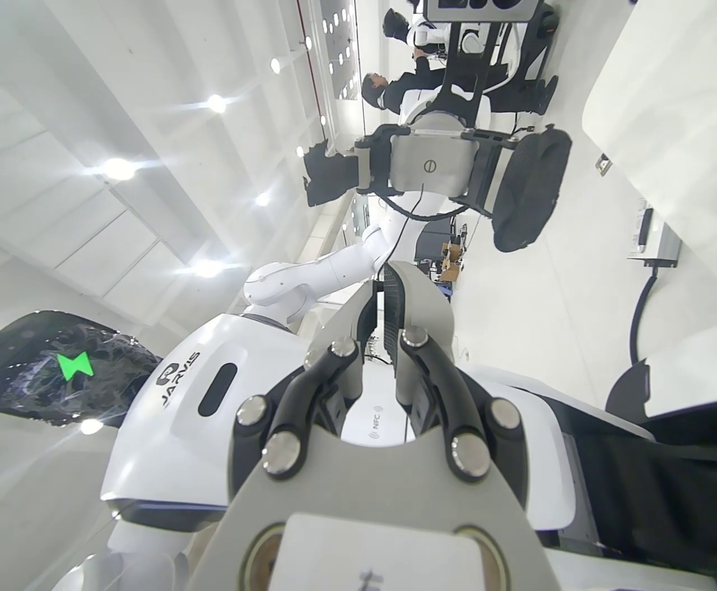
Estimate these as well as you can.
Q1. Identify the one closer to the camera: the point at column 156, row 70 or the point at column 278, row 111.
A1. point at column 156, row 70

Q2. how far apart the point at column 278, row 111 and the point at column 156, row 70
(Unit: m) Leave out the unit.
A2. 2.05

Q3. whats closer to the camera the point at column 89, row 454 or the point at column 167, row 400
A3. point at column 167, row 400

